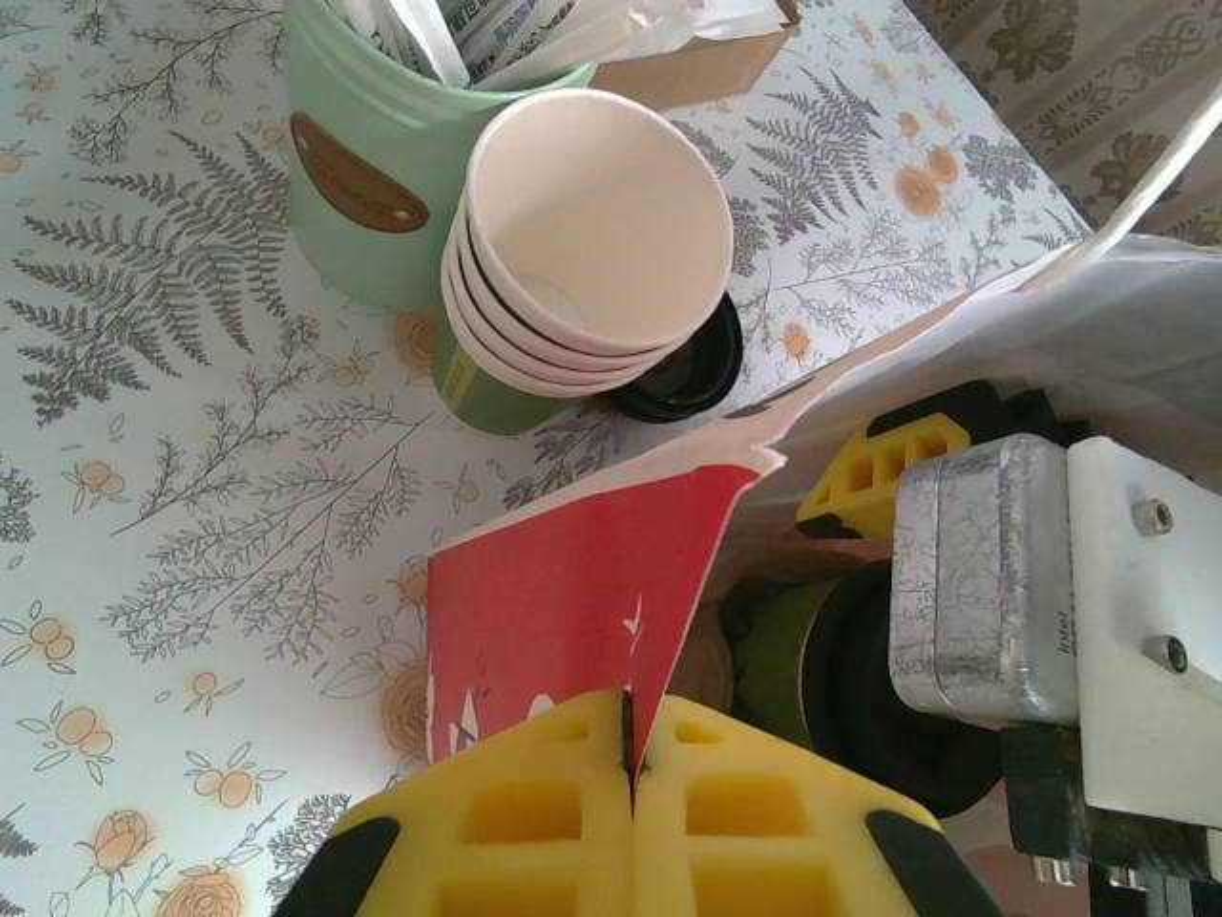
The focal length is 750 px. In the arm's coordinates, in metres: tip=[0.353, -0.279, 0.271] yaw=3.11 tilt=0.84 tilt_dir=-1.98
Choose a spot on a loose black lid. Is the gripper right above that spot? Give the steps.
Loose black lid: at (692, 363)
Spot straight below the gripper: (407, 709)
Offset right in the image ≈ 0.132 m
Offset up in the image ≈ 0.172 m
Image right, in the arm's axes = (cos(yaw), sin(yaw)) = (cos(3.11), sin(3.11)) = (-1.000, 0.032)
Image up, in the arm's axes = (-sin(yaw), cos(yaw)) = (-0.032, -1.000)
Move = offset right · image right + offset up · image up = 0.132 · (-1.000, 0.032) + 0.172 · (-0.032, -1.000) = (-0.138, -0.168) m
Target = tip + move = (0.353, -0.279) + (-0.138, -0.168) = (0.215, -0.447) m
Length of the move = √((-0.138)² + (-0.168)²) = 0.217 m
Lined up (within 0.02 m)? 0.217 ≥ 0.02, so no
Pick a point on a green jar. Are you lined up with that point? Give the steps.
Green jar: at (363, 172)
Spot straight below the gripper: (407, 709)
Offset right in the image ≈ -0.040 m
Offset up in the image ≈ 0.183 m
Image right, in the arm's axes = (cos(yaw), sin(yaw)) = (cos(3.11), sin(3.11)) = (-1.000, 0.032)
Image up, in the arm's axes = (-sin(yaw), cos(yaw)) = (-0.032, -1.000)
Move = offset right · image right + offset up · image up = -0.040 · (-1.000, 0.032) + 0.183 · (-0.032, -1.000) = (0.034, -0.184) m
Target = tip + move = (0.353, -0.279) + (0.034, -0.184) = (0.387, -0.463) m
Length of the move = √(0.034² + (-0.184)²) = 0.187 m
Lined up (within 0.02 m)? 0.187 ≥ 0.02, so no
